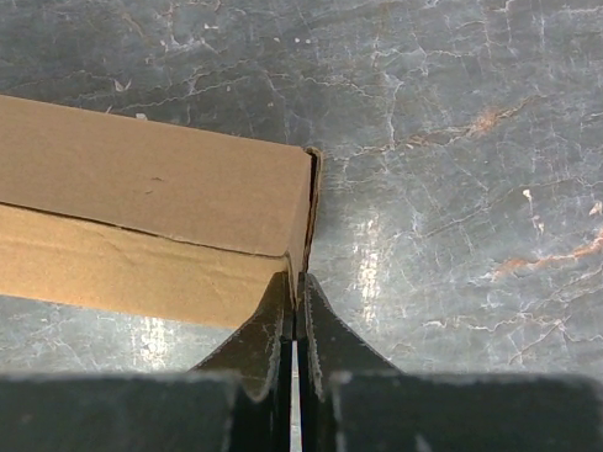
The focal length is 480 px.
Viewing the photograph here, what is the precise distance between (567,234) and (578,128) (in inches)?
2.79

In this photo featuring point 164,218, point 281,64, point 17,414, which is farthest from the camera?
point 281,64

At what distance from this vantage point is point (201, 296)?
15.6cm

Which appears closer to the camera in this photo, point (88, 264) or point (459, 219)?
point (88, 264)

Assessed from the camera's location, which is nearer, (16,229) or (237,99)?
(16,229)

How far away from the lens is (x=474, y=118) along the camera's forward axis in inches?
12.52

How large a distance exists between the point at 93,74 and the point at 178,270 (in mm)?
232

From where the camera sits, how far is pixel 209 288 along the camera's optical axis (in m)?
0.154

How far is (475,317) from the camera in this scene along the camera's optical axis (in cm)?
33.7

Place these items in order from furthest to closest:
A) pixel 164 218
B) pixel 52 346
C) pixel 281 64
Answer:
pixel 52 346 → pixel 281 64 → pixel 164 218

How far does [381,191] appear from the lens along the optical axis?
328mm

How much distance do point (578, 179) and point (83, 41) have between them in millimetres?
346

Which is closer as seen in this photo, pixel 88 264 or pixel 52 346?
pixel 88 264

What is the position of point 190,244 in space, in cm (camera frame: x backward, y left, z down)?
(-14.8, 3.4, 0.6)

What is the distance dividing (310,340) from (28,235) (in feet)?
0.360

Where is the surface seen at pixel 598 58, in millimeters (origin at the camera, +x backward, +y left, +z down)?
(-309, -192, -109)

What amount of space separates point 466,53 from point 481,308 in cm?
17.3

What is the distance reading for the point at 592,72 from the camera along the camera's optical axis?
0.310 metres

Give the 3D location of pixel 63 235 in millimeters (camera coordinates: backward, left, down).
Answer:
(-153, 76, 3)

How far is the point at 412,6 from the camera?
1.016 feet

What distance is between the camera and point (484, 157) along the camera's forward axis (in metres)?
0.321

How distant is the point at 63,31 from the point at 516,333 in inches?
14.73

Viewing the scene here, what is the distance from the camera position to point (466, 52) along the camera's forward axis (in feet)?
1.024
